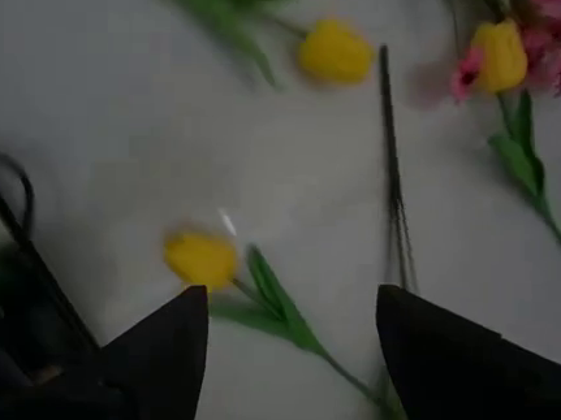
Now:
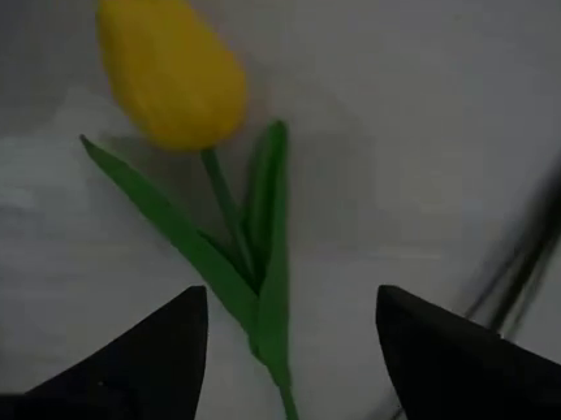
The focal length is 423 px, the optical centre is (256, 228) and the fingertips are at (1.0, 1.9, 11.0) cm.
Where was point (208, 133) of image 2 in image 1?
[230, 275]
